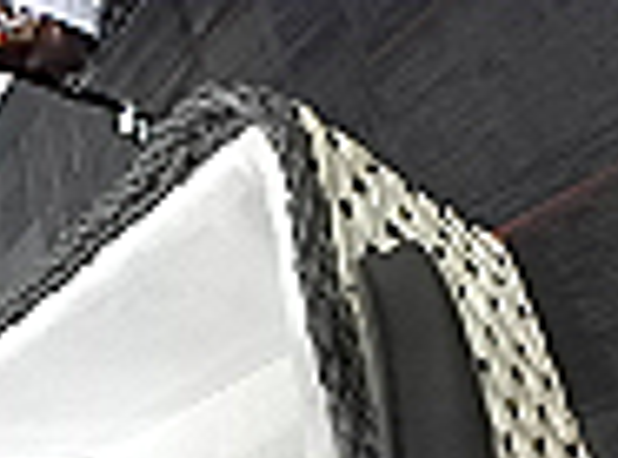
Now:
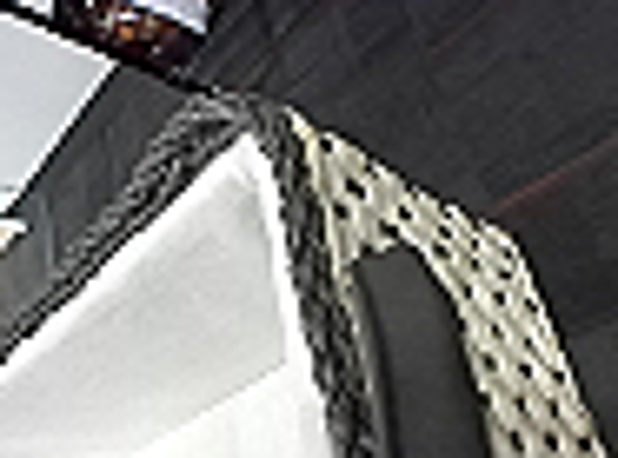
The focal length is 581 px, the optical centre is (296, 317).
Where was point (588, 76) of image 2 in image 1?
[563, 93]
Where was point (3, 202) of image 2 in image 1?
out of view
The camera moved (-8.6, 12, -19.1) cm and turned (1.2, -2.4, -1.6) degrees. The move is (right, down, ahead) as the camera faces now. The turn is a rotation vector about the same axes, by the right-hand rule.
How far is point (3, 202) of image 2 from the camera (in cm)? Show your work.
In image 1: out of view, so can't triangulate
Depth ~ 210.2 cm
